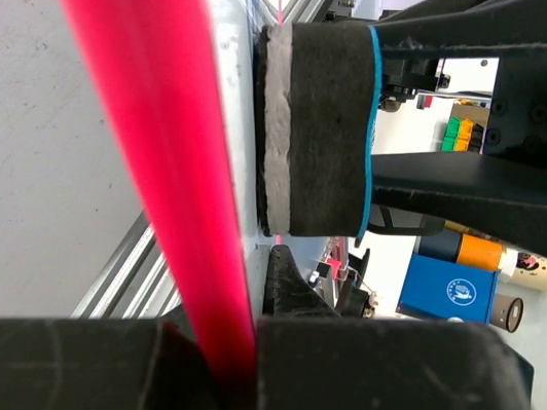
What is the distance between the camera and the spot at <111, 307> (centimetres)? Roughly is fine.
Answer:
About 27 cm.
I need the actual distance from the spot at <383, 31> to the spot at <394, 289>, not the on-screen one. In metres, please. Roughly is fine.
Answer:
About 2.34 m apart.
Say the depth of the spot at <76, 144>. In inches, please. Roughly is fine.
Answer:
Roughly 8 in.
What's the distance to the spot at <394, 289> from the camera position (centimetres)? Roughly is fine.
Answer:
227 cm from the camera.
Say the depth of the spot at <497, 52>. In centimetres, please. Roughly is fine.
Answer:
I'd estimate 8 cm.
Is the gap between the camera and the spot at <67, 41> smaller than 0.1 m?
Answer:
no
